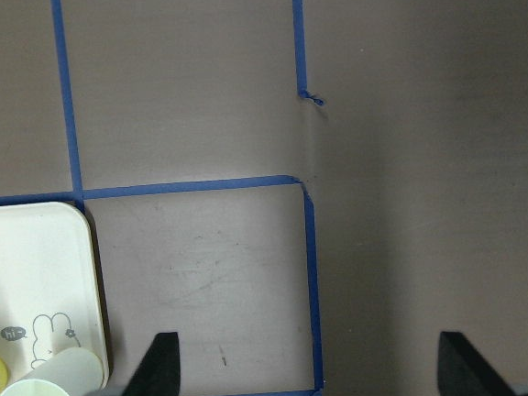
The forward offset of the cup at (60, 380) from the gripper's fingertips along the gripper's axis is 214 mm.
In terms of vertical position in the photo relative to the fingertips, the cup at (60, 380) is further down.
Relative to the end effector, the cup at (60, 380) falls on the left.
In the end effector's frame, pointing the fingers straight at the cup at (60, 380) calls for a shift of 216 mm to the left and 146 mm down.
